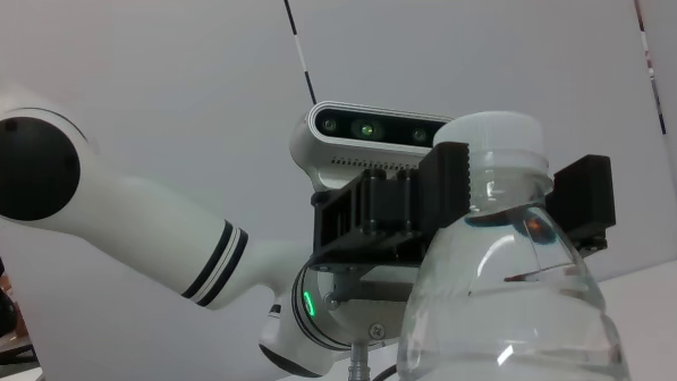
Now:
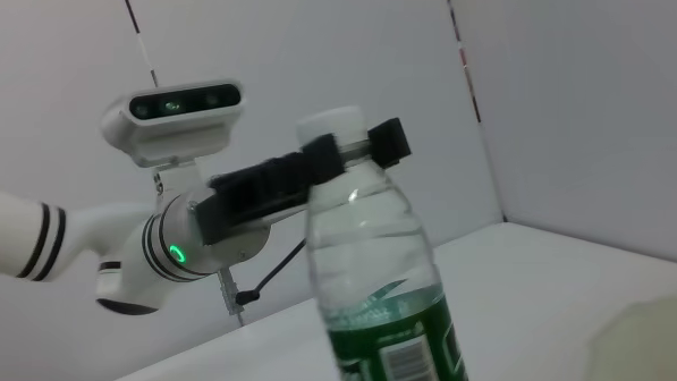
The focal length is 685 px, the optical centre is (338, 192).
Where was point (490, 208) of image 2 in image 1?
[672, 242]
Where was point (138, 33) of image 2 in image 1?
[295, 34]
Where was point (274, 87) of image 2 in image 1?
[430, 96]
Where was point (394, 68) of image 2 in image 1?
[566, 78]
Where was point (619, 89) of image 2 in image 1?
out of view
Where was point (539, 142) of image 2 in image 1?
out of view
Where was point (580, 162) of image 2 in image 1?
out of view
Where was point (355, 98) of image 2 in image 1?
[519, 109]
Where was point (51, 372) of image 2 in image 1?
[191, 371]
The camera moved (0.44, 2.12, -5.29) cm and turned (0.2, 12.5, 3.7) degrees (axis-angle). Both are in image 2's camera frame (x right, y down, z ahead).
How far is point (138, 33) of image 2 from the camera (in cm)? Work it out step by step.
Match in image 1: (295, 34)
Lens distortion: small
Corrected for the turn = (295, 34) rotated by (-0.2, -12.5, -3.7) degrees = (130, 38)
Parallax in x = 130 - 138 = -8 px, too small to triangulate
Depth: about 82.7 cm
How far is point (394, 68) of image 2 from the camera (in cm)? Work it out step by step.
Match in image 1: (566, 78)
Lens distortion: small
Corrected for the turn = (566, 78) rotated by (-0.2, -12.5, -3.7) degrees = (402, 76)
Parallax in x = 402 - 394 = 8 px, too small to triangulate
Depth: about 93.1 cm
